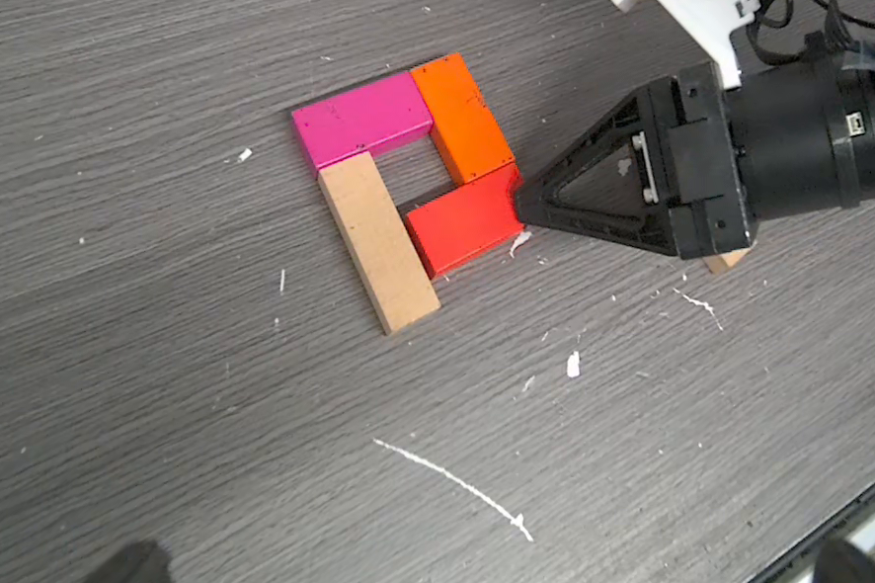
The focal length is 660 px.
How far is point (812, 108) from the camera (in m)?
0.243
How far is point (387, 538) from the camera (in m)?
0.267
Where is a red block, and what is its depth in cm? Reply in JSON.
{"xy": [466, 221], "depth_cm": 30.5}
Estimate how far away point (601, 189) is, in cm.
29.8
